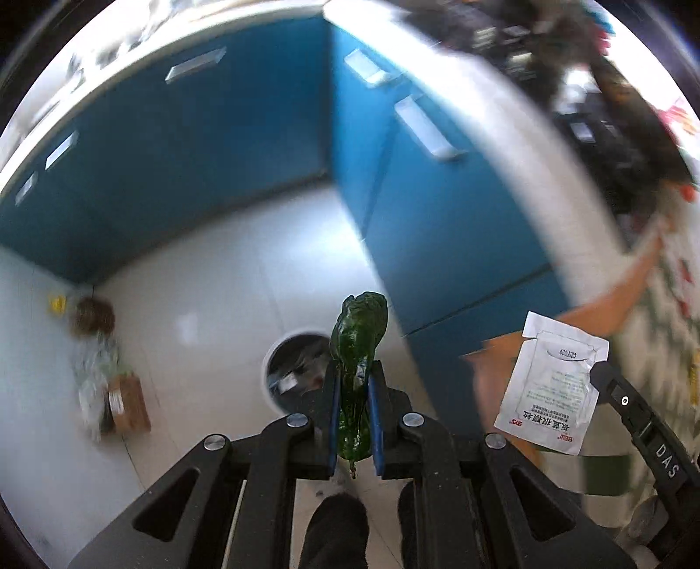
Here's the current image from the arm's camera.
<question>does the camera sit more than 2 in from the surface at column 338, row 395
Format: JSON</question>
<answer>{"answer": true}</answer>
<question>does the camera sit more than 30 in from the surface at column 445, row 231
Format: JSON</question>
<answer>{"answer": false}</answer>
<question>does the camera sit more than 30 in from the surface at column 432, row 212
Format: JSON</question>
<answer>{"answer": false}</answer>
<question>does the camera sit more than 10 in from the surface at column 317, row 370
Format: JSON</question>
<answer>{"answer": true}</answer>
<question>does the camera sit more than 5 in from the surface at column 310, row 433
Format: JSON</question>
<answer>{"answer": false}</answer>
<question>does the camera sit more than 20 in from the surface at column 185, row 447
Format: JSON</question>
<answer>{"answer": true}</answer>
